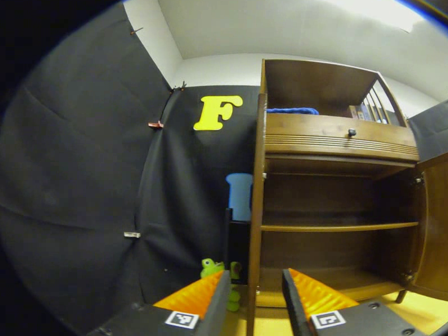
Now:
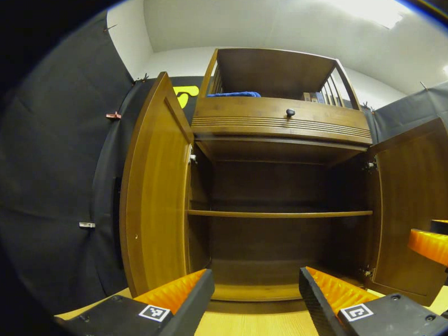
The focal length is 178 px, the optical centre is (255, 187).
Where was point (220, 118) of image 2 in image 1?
[286, 136]
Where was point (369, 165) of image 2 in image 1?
[417, 180]
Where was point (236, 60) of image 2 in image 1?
[283, 72]
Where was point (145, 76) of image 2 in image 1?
[183, 84]
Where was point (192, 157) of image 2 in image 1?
[264, 176]
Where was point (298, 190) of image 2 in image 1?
[348, 201]
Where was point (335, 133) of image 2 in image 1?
[388, 151]
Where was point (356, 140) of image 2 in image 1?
[406, 158]
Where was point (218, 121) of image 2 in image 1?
[285, 139]
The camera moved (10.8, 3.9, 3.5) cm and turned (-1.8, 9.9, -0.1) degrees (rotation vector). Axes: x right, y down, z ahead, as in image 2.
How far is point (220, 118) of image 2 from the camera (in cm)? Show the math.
Match in image 1: (286, 136)
Lens distortion: too large to triangulate
Depth by eye ~ 47.8 cm
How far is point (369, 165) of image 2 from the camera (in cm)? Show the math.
Match in image 1: (417, 180)
Lens distortion: too large to triangulate
Depth by eye ~ 46.6 cm
